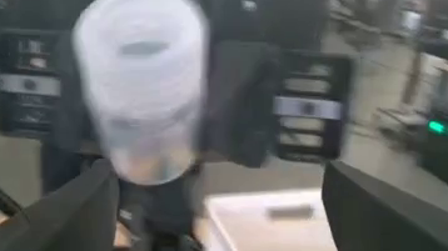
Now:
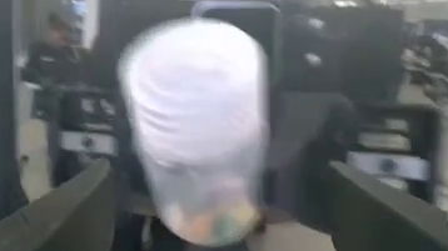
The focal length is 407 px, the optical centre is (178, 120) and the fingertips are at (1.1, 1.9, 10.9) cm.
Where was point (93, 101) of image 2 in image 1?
[30, 43]
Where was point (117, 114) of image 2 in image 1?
[57, 56]
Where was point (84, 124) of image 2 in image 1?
[24, 66]
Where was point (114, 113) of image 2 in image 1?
[53, 54]
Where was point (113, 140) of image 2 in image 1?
[56, 82]
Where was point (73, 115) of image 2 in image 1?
[11, 57]
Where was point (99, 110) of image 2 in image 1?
[37, 51]
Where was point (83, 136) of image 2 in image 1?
[24, 79]
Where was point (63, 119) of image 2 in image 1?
[1, 62]
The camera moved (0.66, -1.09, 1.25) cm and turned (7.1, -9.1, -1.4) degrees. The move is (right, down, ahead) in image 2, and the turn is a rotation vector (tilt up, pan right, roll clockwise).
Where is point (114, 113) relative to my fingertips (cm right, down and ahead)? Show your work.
Same point in image 1: (53, 54)
Lens distortion: small
Without the rotation = (53, 54) rotated by (-7.1, 9.1, 1.4) degrees = (123, 104)
Parallax in x = 123 - 114 = 9 px, too small to triangulate
Depth ≈ 22.1 cm
Right of the camera = (x - centre x) · depth / focal length = (114 - 178) · 22.1 / 407 = -3.5 cm
Down from the camera = (y - centre y) · depth / focal length = (113 - 120) · 22.1 / 407 = -0.4 cm
Offset = (right, down, depth) - fingertips = (-3.5, -0.4, 22.1) - (1.1, 1.9, 10.9) = (-4.6, -2.3, 11.2) cm
If I closed now, would that point be between the fingertips? no
